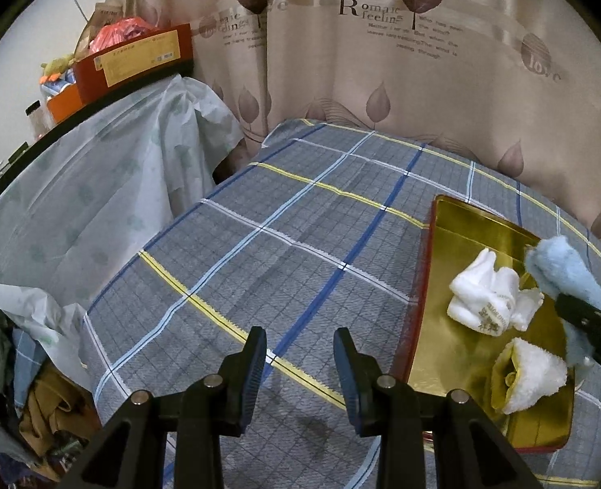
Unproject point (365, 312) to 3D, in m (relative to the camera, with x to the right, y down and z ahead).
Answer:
(0.057, 0.058, 0.204)

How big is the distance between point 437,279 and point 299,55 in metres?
0.471

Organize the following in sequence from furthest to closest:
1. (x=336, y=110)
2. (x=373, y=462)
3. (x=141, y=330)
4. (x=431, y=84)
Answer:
(x=336, y=110), (x=431, y=84), (x=141, y=330), (x=373, y=462)

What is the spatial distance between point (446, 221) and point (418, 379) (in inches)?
7.24

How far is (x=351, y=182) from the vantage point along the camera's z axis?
338mm

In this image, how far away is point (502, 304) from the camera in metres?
0.153

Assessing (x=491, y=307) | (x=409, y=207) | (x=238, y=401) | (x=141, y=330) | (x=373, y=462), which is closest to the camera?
(x=238, y=401)

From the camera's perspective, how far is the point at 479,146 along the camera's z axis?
356 millimetres

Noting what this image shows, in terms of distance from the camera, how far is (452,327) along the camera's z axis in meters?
0.187

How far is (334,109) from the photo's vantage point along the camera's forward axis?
19.88 inches

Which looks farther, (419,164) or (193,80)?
(193,80)

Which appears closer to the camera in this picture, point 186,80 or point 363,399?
point 363,399

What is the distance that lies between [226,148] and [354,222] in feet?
2.132

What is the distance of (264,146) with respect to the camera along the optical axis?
1.628 ft

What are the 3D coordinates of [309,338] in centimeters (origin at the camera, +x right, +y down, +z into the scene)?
(0.7, 7.5, 19.0)

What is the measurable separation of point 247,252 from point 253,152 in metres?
0.395

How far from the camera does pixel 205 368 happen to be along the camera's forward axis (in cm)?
17.2

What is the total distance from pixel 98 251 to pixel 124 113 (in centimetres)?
37.8

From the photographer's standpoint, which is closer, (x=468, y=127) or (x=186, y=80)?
(x=468, y=127)

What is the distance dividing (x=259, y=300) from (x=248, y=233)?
89 mm

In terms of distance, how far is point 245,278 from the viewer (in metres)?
0.233

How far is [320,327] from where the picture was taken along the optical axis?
197 mm

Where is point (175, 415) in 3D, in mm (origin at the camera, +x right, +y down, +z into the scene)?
(-41, 55, 60)
